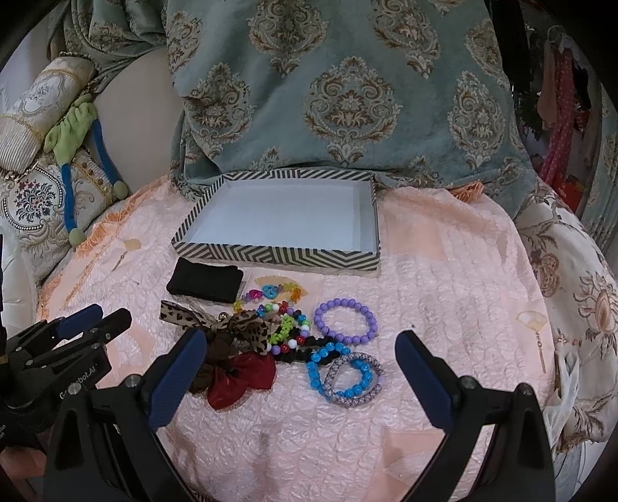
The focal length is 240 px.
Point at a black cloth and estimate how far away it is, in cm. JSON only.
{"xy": [200, 281], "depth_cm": 30.3}
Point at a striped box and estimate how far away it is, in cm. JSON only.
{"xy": [331, 258], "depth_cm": 31.2}
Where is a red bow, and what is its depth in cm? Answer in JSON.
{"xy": [254, 370], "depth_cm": 21.6}
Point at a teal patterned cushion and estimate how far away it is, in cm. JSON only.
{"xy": [398, 89], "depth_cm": 36.7}
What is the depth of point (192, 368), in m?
0.089
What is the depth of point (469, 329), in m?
0.226
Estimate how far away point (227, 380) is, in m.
0.205
